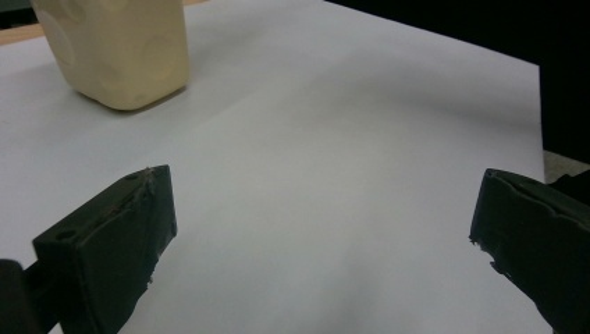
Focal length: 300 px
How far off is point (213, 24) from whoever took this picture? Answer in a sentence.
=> The depth is 41.4 cm.
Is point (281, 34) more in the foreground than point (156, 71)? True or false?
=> false
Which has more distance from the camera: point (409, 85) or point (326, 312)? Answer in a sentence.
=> I'd go with point (409, 85).
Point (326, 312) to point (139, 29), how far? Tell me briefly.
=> approx 21.9 cm
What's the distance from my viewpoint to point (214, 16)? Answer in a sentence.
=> Its depth is about 43.9 cm.
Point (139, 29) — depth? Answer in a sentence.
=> Its depth is about 21.1 cm.
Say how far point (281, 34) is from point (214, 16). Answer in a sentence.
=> The distance is about 10.6 cm.
